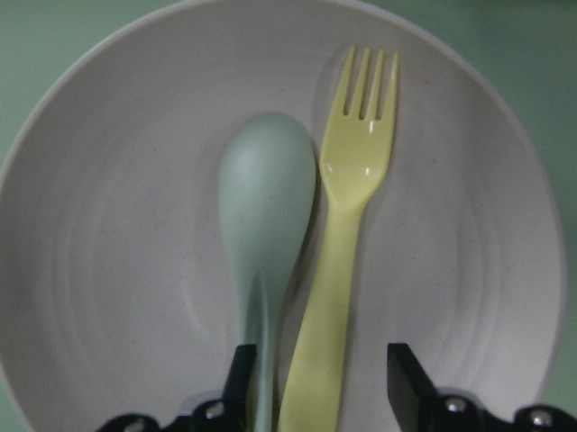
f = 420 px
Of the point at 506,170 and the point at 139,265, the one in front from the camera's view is the point at 506,170.
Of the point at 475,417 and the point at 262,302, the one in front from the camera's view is the point at 475,417.
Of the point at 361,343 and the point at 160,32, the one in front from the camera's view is the point at 160,32.
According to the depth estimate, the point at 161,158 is 0.163 meters from the camera.
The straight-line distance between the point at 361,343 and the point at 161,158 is 0.108 meters.
